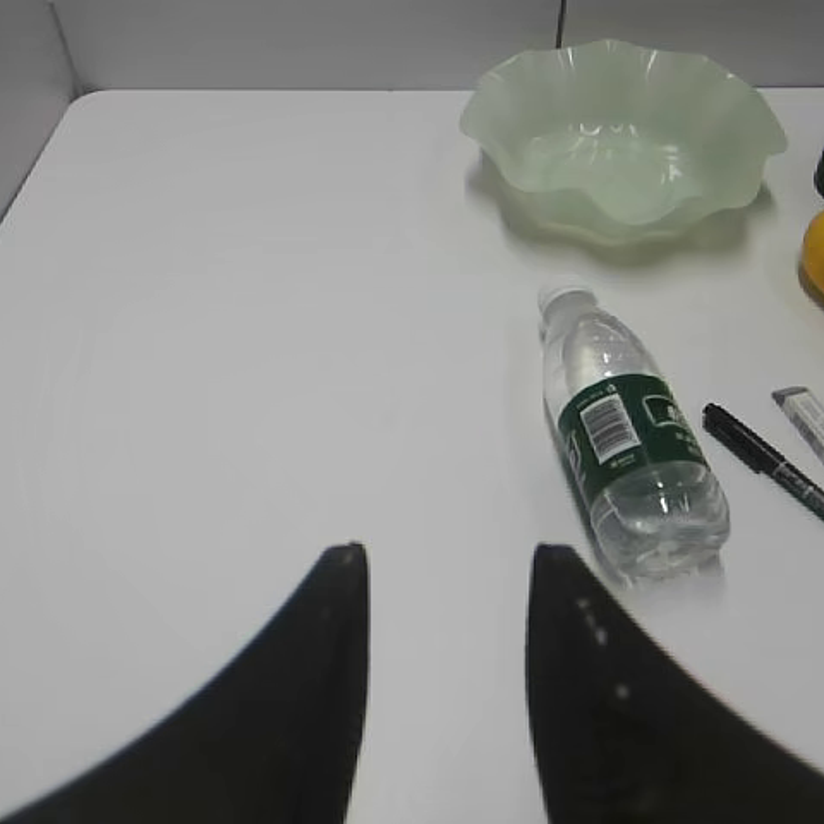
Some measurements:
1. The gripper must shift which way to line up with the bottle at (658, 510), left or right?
Right
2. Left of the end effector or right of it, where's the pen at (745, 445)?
Right
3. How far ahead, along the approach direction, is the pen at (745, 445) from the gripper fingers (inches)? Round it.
11 inches
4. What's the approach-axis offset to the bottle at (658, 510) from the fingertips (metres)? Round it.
0.20 metres
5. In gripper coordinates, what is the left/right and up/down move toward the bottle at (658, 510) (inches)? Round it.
Right by 4 inches, down by 4 inches
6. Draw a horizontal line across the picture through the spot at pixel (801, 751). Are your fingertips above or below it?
Above
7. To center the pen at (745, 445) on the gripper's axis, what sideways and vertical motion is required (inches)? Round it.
Right by 6 inches, down by 4 inches
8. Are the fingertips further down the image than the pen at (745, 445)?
Yes
